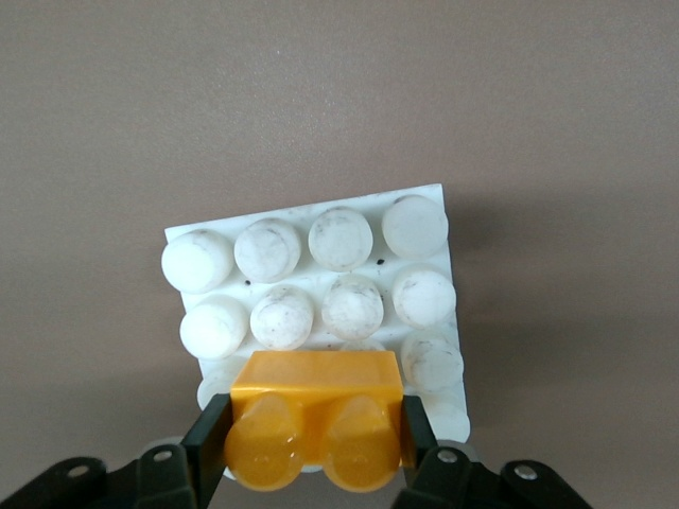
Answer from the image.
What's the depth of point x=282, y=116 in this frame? 0.185 m
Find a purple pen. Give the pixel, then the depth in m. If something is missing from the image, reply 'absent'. absent
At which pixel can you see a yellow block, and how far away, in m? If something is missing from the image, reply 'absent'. x=315, y=417, 0.144 m
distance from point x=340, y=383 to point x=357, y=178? 0.093 m
